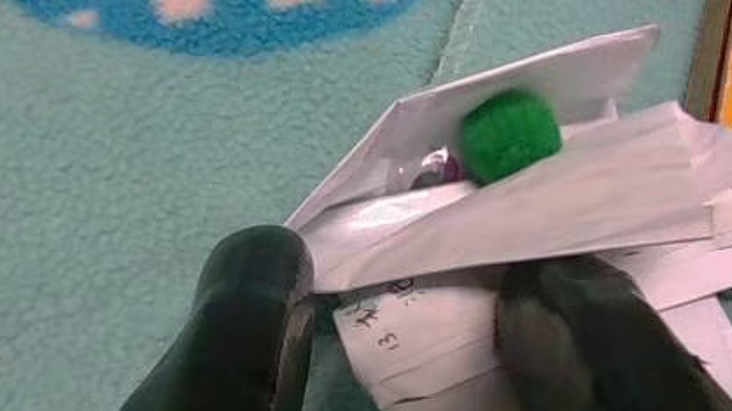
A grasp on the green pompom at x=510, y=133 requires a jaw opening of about 1.7cm.
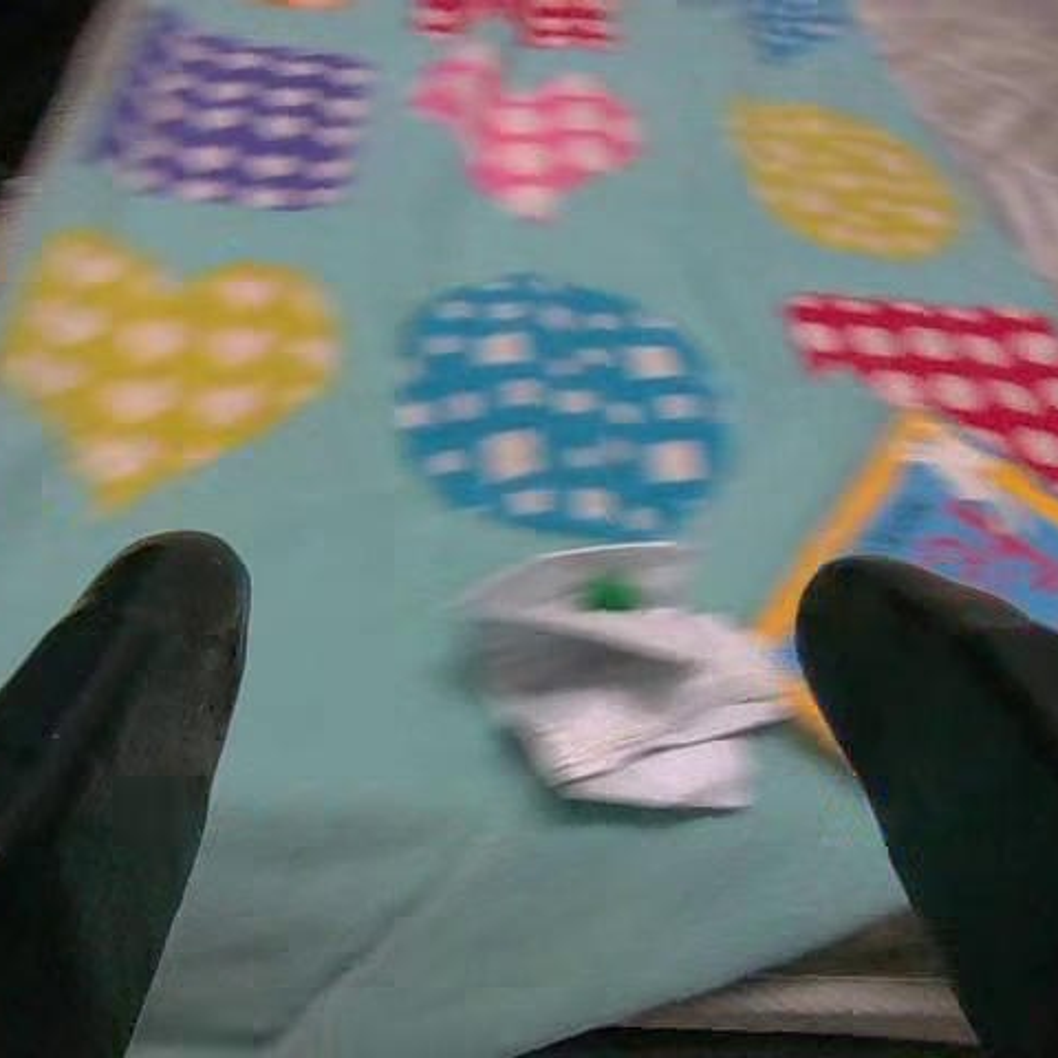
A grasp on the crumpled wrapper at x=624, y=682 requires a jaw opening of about 9.4cm.
